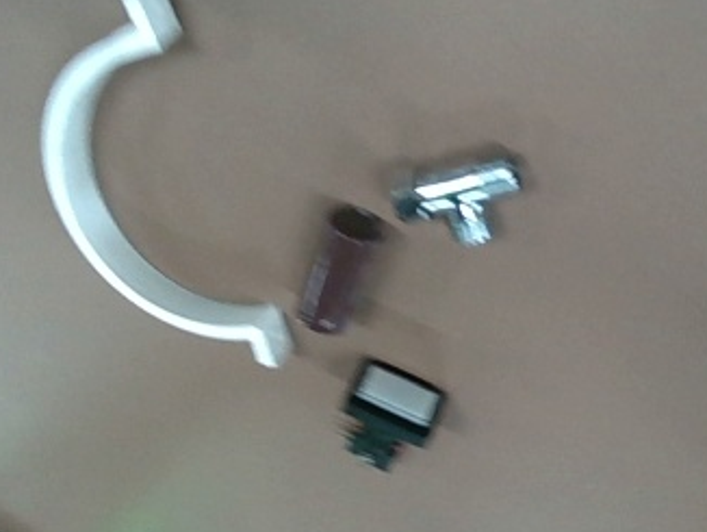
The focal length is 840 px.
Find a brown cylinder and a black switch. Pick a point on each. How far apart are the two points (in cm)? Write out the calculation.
Brown cylinder: at (339, 268), depth ≈ 41.0 cm
Black switch: at (391, 409), depth ≈ 44.3 cm
Difference across the image ≈ 7.7 cm
Depth difference = 44.3 - 41.0 = 3.3 cm
Distance = √(difference across the image² + depth difference²) = √(7.7² + 3.3²) = 8.4 cm
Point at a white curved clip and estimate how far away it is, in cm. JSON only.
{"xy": [85, 200], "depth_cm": 44.0}
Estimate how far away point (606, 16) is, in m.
0.356
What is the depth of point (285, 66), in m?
0.395
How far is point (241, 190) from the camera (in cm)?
43.1
